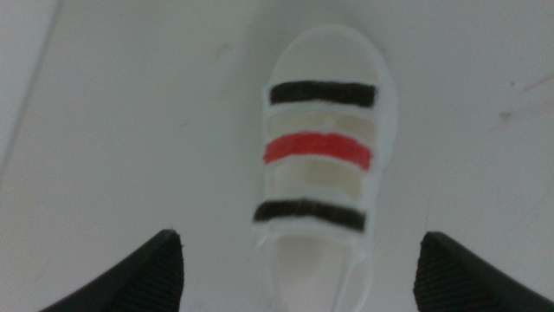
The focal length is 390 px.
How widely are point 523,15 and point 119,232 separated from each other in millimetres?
226

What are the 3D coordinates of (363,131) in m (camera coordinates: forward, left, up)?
(0.157, -0.035, 0.010)

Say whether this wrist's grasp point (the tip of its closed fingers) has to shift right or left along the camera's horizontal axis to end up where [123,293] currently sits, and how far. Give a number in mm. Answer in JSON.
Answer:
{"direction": "left", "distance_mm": 38}

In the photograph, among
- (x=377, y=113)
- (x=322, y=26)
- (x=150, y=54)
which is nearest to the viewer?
(x=377, y=113)

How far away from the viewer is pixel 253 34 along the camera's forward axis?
7.56 inches

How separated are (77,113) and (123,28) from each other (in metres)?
0.056

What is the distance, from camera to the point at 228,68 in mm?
197

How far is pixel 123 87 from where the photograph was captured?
215 millimetres

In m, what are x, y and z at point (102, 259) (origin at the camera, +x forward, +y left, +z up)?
(0.234, 0.104, -0.062)

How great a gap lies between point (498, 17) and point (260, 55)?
0.104m

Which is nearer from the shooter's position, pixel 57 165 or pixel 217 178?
pixel 217 178

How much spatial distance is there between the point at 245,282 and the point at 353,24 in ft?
0.458

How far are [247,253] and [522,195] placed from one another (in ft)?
0.427

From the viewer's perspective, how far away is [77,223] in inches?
9.28

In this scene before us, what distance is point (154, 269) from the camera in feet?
0.321

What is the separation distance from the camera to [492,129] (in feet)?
0.541

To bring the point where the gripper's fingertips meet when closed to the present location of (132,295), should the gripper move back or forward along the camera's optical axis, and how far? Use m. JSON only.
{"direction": "back", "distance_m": 0.032}

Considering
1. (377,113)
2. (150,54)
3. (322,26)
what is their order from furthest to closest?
(150,54) → (322,26) → (377,113)

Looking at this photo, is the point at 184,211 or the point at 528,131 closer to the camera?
the point at 528,131

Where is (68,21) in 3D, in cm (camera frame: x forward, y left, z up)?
(22.0, 11.6, 7.5)

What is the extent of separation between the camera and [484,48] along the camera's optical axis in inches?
6.41

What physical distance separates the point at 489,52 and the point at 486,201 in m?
0.063

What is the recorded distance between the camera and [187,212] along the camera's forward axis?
213 mm

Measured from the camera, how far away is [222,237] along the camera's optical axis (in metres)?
0.209

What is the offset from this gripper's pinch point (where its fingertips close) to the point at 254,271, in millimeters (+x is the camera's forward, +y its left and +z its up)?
(88, 19, -30)

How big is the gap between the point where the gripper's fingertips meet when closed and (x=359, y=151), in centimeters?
5.6

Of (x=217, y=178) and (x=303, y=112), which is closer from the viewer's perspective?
(x=303, y=112)
